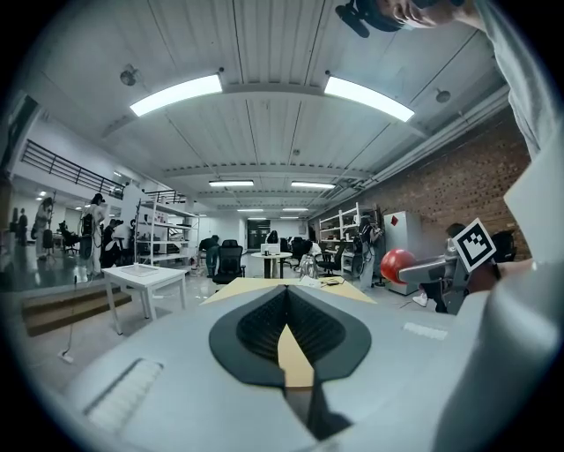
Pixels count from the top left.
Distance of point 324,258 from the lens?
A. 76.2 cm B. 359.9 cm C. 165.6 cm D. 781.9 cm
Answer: B
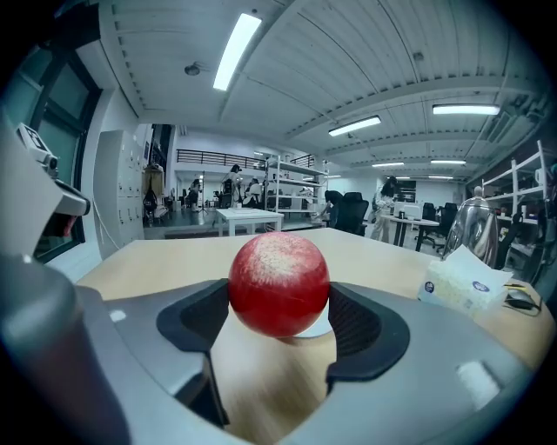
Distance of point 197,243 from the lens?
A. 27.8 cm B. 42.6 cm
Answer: B
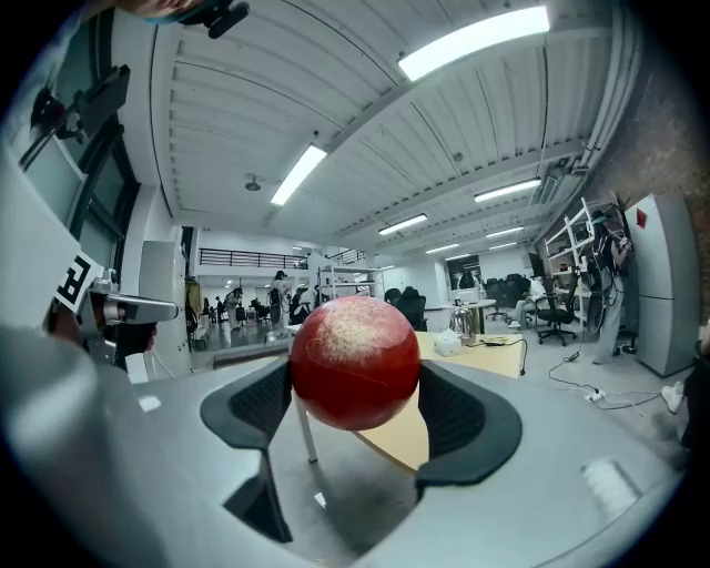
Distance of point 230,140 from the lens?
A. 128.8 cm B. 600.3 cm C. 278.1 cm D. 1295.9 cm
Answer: A
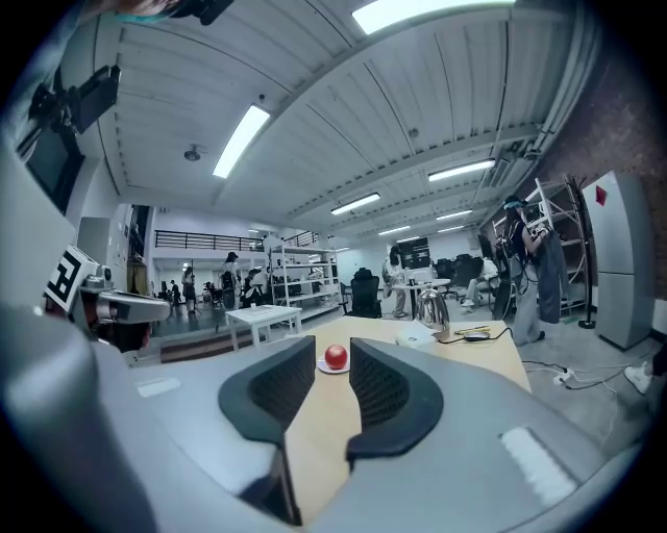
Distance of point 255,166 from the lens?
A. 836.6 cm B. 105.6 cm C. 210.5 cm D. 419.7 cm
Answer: C
